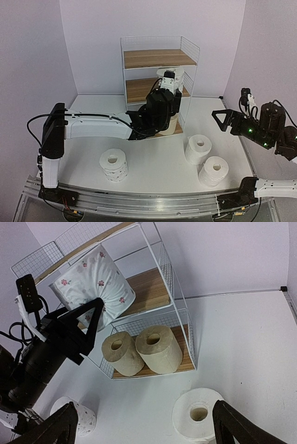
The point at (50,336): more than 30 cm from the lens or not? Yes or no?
No
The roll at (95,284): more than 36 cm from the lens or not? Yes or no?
No
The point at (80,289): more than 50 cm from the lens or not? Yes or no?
No
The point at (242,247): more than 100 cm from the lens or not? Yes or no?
No
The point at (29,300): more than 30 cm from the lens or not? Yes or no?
No
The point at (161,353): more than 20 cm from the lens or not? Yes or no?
Yes
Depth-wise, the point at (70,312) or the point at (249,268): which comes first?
The point at (70,312) is nearer the lens.
